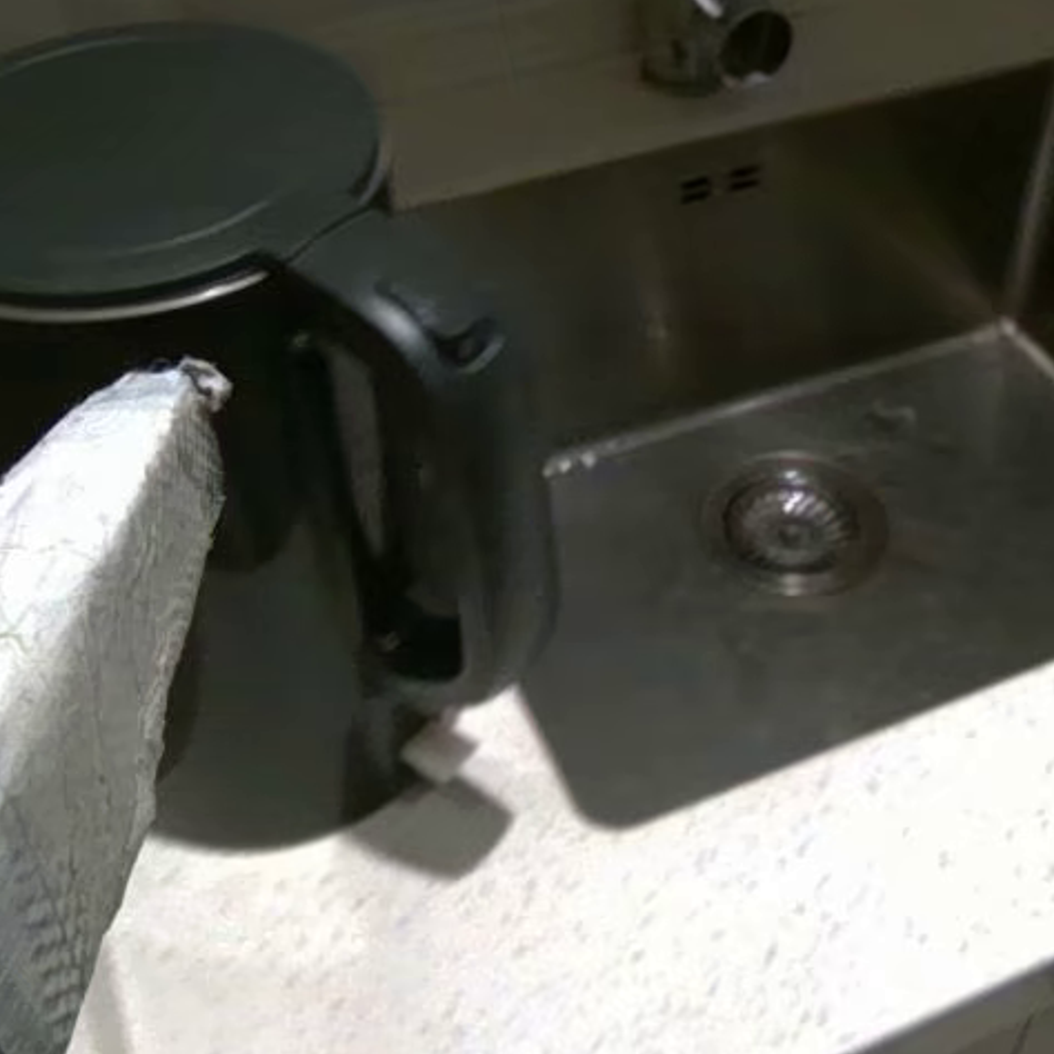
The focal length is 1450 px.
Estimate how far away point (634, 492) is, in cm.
91.5
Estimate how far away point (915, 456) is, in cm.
94.7
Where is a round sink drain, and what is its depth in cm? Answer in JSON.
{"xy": [788, 512], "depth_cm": 90.8}
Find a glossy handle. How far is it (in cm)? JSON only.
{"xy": [463, 619], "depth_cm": 38.4}
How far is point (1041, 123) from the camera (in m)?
0.93
